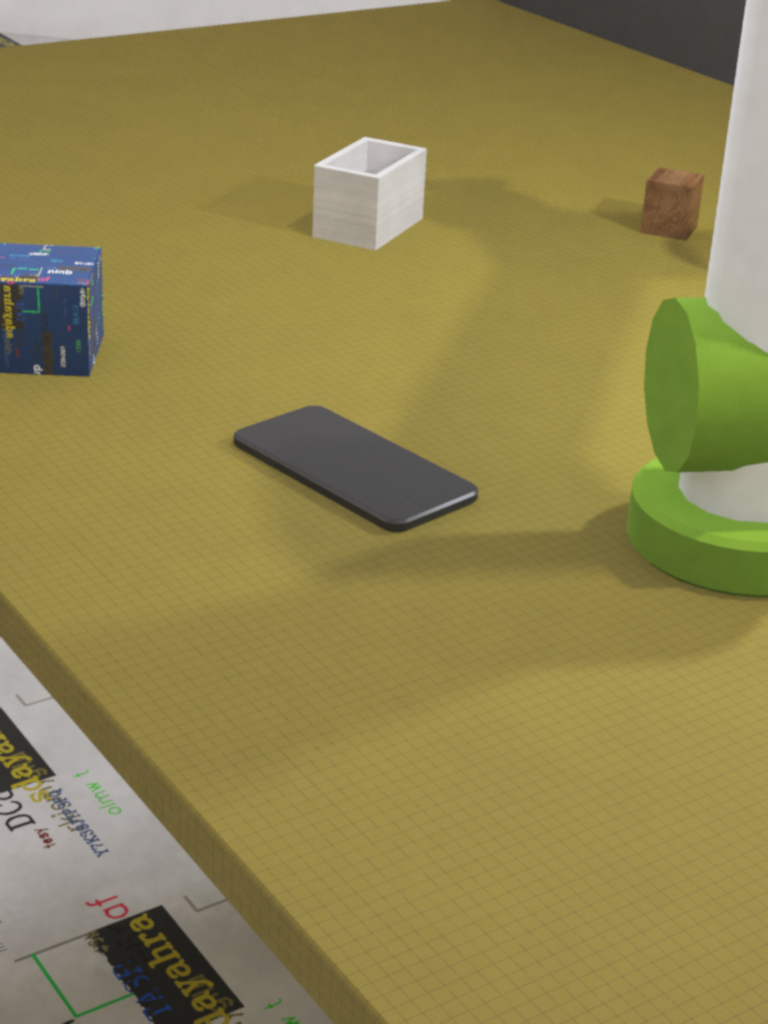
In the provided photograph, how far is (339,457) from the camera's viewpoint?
1121mm

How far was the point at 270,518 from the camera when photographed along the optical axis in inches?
41.93

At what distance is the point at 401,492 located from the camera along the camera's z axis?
1.084 meters

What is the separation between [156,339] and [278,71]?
73.4 cm

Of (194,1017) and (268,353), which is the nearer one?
(268,353)

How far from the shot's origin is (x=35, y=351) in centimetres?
121.8

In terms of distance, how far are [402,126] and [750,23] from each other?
35.08 inches

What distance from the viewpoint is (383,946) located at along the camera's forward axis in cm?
74.8

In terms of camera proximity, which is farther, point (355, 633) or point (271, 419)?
point (271, 419)

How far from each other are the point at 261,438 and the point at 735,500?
0.990 ft

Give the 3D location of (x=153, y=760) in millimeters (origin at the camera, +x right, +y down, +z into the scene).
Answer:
(-107, 116, 852)

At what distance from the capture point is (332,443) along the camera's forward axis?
1.137 metres

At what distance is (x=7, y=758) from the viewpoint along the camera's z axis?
185.8 cm

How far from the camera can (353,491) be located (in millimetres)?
1082

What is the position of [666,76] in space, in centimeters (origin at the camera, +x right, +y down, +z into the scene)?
(30.8, -47.5, 199.4)

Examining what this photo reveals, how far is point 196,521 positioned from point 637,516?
0.253 meters
